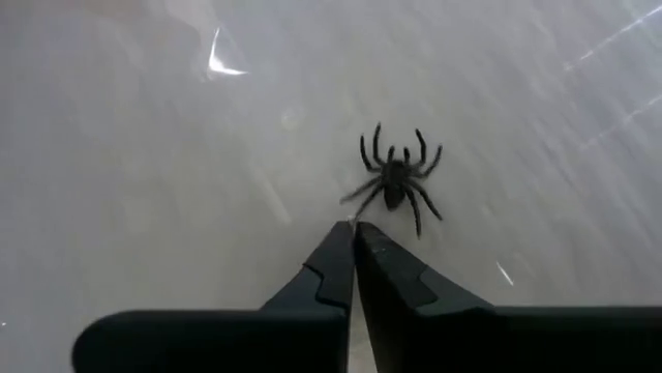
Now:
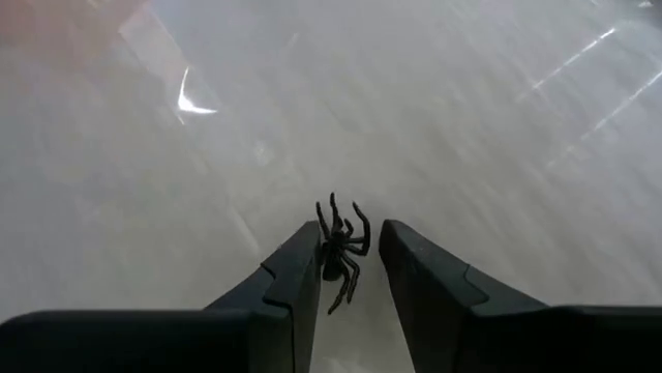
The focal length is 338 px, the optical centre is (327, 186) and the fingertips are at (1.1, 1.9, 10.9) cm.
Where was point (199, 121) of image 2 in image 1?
[228, 85]
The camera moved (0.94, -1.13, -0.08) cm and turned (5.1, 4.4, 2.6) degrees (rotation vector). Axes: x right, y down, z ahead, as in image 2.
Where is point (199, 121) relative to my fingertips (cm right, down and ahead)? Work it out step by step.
In image 1: (228, 85)
Lens distortion: small
With the camera's turn undone = (228, 85) rotated by (-5.1, -4.4, -2.6) degrees = (198, 120)
Shift in x = 198 − 199 = -1 px, too small to triangulate
Depth ≈ 12.6 cm
Right of the camera = (x − centre x) × depth ÷ focal length = (199 − 327) × 12.6 ÷ 338 = -4.8 cm
Down from the camera = (y − centre y) × depth ÷ focal length = (121 − 186) × 12.6 ÷ 338 = -2.4 cm
Offset = (right, down, depth) − fingertips = (-4.8, -2.4, 12.6) − (1.1, 1.9, 10.9) = (-5.9, -4.3, 1.7) cm
Between the fingers? no
